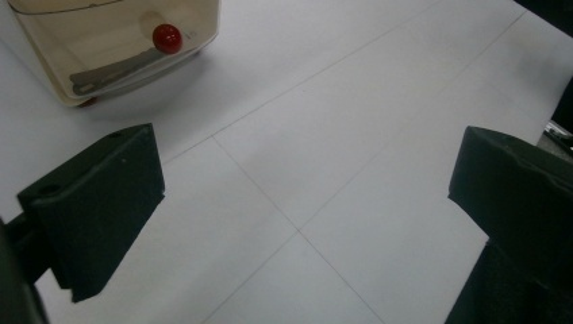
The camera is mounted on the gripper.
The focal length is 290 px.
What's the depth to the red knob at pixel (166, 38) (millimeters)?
171mm
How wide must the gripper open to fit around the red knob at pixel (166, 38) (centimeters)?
1.6cm
